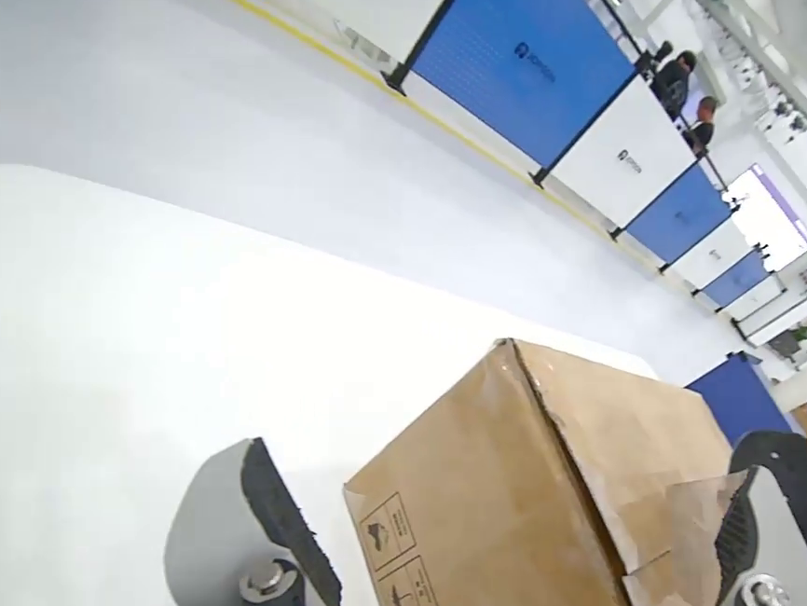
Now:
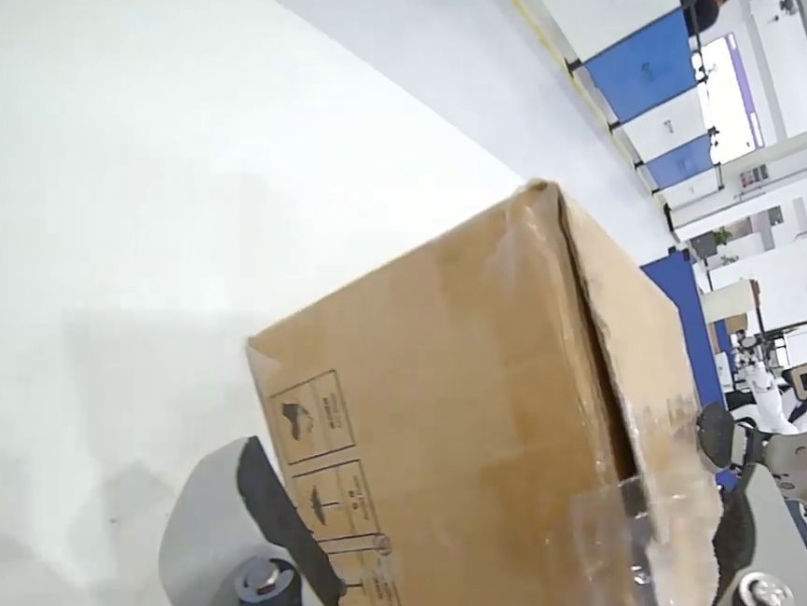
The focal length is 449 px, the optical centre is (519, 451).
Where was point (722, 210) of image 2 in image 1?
[792, 308]
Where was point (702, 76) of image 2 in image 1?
[735, 206]
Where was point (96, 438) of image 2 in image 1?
hidden
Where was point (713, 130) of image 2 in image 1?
[759, 246]
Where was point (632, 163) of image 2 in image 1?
[689, 293]
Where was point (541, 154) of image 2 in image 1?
[598, 308]
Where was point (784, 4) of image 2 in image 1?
[794, 125]
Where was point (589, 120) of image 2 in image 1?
[639, 270]
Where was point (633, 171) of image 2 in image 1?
[691, 299]
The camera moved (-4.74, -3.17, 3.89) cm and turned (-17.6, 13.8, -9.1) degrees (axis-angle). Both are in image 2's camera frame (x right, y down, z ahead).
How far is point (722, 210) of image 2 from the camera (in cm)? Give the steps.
Same point in image 1: (792, 308)
Lens distortion: small
With the camera's turn undone = (792, 308) rotated by (17.6, -13.8, 9.1) degrees = (715, 204)
Disparity in x = 715 - 722 = -7 px, too small to triangulate
Estimated depth ~ 587.8 cm
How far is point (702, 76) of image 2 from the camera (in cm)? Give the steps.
Same point in image 1: (735, 206)
Lens distortion: too large to triangulate
Estimated depth ~ 437.2 cm
